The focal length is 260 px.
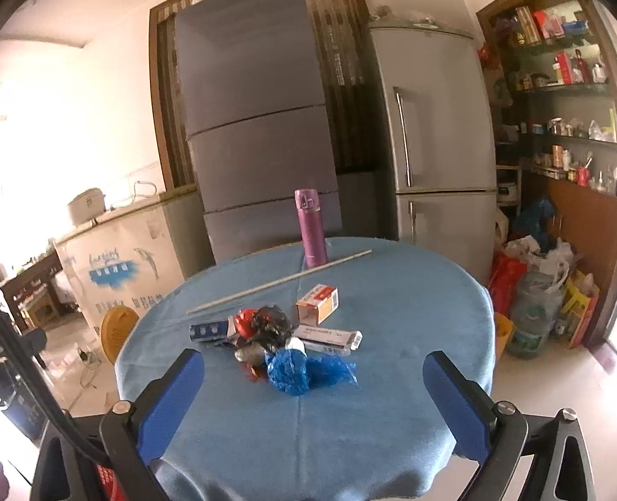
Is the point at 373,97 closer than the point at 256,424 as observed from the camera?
No

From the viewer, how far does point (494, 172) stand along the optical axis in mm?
937

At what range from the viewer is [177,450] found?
239mm

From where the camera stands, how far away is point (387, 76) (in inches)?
33.90

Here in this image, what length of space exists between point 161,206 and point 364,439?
124.4 cm

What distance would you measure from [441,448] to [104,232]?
1655 millimetres

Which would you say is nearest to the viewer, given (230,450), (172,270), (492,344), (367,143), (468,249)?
(230,450)

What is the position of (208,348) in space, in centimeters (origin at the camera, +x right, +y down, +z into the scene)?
(-19.3, 18.4, 45.4)

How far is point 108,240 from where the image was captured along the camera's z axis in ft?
3.86

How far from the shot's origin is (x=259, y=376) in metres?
0.37

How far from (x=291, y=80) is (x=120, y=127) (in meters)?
1.62

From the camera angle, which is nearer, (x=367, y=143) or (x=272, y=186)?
(x=272, y=186)

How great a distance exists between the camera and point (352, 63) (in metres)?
1.41

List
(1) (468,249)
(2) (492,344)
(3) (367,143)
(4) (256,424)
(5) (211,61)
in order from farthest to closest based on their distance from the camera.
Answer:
(3) (367,143) → (1) (468,249) → (5) (211,61) → (2) (492,344) → (4) (256,424)

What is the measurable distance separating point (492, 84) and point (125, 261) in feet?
8.25

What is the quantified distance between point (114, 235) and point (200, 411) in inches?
51.00

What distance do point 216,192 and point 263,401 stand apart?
897mm

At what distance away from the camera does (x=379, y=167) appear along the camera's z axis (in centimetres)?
129.4

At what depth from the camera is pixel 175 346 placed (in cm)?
46.6

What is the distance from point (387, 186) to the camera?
45.75 inches

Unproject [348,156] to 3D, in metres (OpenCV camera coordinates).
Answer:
(0.254, -0.606, 1.606)

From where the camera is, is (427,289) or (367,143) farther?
(367,143)

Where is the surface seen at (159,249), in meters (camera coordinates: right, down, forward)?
(-0.761, -0.019, 1.189)
